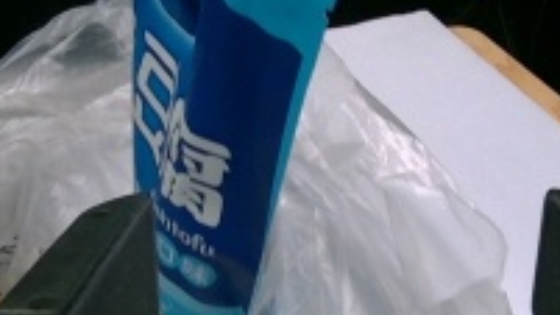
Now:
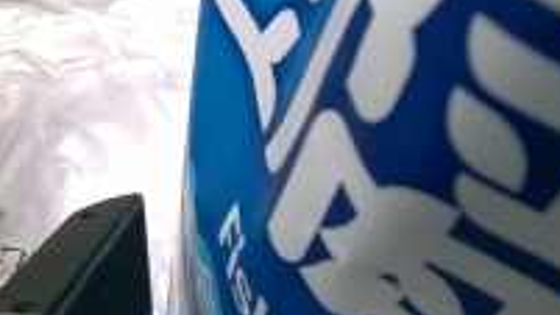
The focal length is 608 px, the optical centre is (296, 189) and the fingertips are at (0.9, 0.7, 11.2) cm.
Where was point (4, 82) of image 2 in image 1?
[15, 158]
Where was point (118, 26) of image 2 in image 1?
[82, 117]
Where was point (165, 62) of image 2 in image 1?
[107, 132]
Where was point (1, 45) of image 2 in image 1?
[13, 137]
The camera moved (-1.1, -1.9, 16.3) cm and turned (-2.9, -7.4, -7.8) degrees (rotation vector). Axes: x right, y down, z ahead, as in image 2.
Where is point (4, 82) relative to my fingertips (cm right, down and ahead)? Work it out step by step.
In image 1: (15, 158)
Lens distortion: small
Corrected for the turn = (15, 158) rotated by (2.9, 7.4, 7.8) degrees = (112, 98)
Shift in x = 112 − 4 = 108 px
Pixels from centre = 112 − 296 = -184 px
Depth = (focal length × move right − pixels from centre × move ahead) ÷ shift = (608 × (-1.1) − (-184) × 16.3) ÷ 108 = (-668.8 − (-2999.2)) ÷ 108 = 2330.4 ÷ 108 = 21.6 cm
Right of the camera = (x − centre x) × depth ÷ focal length = (4 − 296) × 21.6 ÷ 608 = -10.4 cm
Down from the camera = (y − centre y) × depth ÷ focal length = (82 − 189) × 21.6 ÷ 608 = -3.8 cm
Offset = (right, down, depth) − fingertips = (-10.4, -3.8, 21.6) − (0.9, 0.7, 11.2) = (-11.3, -4.5, 10.4) cm
Between the fingers? no
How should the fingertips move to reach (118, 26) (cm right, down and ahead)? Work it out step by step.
In image 1: (82, 117)
Lens distortion: small
Corrected for the turn = (82, 117) rotated by (2.9, 7.4, 7.8) degrees = (179, 66)
Shift in x = 179 − 118 = 61 px
Pixels from centre = 179 − 296 = -117 px
Depth = (focal length × move right − pixels from centre × move ahead) ÷ shift = (608 × (-1.1) − (-117) × 16.3) ÷ 61 = (-668.8 − (-1907.1)) ÷ 61 = 1238.3 ÷ 61 = 20.3 cm
Right of the camera = (x − centre x) × depth ÷ focal length = (118 − 296) × 20.3 ÷ 608 = -5.9 cm
Down from the camera = (y − centre y) × depth ÷ focal length = (26 − 189) × 20.3 ÷ 608 = -5.4 cm
Offset = (right, down, depth) − fingertips = (-5.9, -5.4, 20.3) − (0.9, 0.7, 11.2) = (-6.8, -6.1, 9.1) cm
Between the fingers? no
